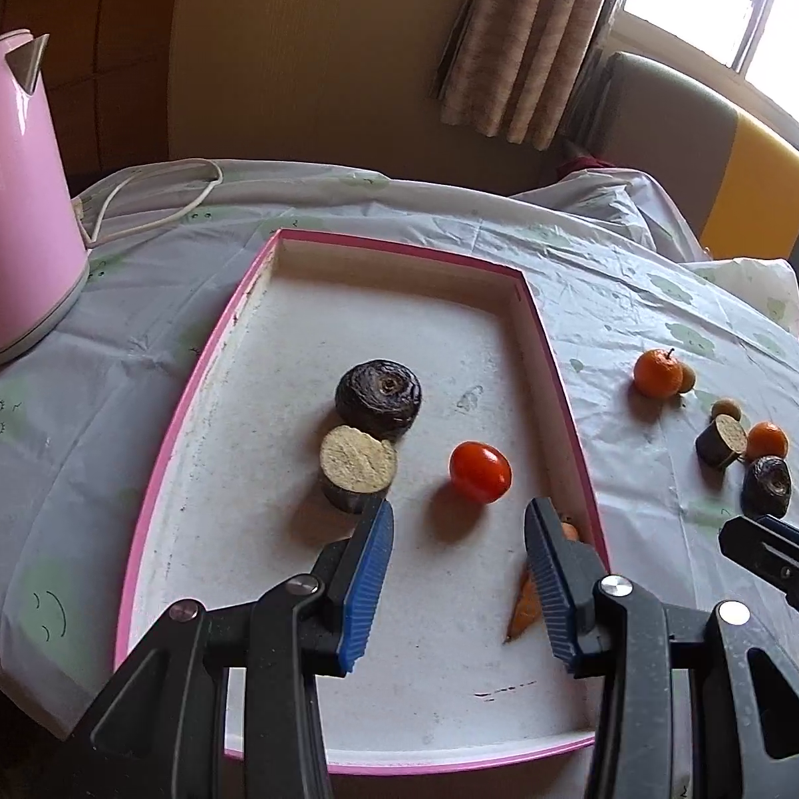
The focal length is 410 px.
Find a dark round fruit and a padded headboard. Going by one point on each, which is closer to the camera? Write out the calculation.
Dark round fruit: at (380, 394), depth ≈ 19.0 cm
Padded headboard: at (746, 190), depth ≈ 84.7 cm
Compare the depths: 19.0 < 84.7
Closer: dark round fruit
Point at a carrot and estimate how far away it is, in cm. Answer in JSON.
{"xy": [527, 608], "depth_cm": 15.6}
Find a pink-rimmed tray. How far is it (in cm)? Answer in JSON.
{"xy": [235, 515], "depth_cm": 15.3}
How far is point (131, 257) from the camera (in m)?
0.248
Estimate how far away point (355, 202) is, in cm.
36.0
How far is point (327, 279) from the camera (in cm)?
27.1
